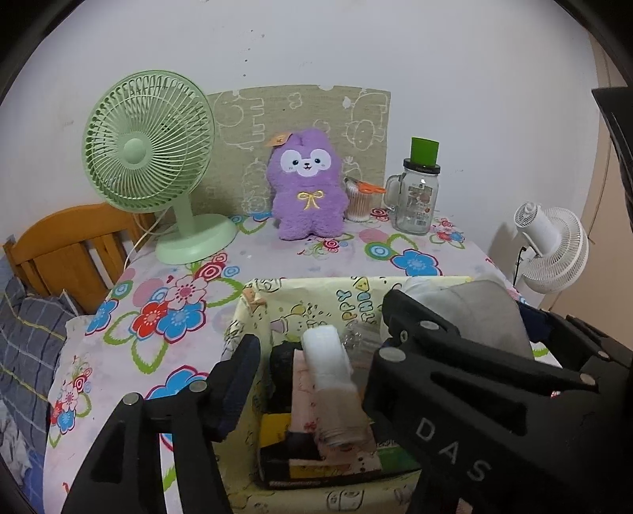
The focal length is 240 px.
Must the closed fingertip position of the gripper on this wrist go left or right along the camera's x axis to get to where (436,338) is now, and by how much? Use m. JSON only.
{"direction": "right", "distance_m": 0.038}

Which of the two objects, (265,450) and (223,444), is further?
(265,450)

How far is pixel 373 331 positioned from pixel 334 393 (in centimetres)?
7.3

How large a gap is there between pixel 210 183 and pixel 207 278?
10.08 inches

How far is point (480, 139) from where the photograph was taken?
457 millimetres

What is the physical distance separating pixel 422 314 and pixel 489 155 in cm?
67.4

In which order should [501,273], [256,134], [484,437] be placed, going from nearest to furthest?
1. [484,437]
2. [501,273]
3. [256,134]

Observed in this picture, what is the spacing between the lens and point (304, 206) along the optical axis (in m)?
0.395

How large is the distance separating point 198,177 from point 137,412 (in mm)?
330

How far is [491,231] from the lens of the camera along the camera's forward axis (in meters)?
0.637

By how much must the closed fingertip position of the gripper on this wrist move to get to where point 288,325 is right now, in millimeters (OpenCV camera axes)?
(-25, 8, 73)

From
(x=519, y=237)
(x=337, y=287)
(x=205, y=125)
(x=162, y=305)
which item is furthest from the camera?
(x=519, y=237)

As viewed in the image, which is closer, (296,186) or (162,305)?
(162,305)

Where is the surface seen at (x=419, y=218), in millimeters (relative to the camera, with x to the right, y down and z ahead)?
(189, -108, 420)

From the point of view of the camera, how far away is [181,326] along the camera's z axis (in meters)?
0.265

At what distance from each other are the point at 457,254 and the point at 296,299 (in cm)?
34.7

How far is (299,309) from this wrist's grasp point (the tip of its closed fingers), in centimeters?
6.5

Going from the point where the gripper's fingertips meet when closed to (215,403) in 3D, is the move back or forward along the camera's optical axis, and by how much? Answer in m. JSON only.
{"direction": "back", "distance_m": 0.064}

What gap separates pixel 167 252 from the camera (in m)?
0.372

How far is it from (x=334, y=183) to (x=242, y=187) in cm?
21.3

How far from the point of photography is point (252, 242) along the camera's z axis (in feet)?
1.389

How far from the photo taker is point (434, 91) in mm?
385

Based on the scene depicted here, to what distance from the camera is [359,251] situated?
15.59 inches

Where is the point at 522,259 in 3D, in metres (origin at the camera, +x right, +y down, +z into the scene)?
(0.586, -0.048, 0.520)

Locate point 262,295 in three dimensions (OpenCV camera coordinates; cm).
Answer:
(-4.3, 1.5, 18.3)

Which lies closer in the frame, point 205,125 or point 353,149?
point 205,125

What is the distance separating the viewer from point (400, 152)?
479 millimetres
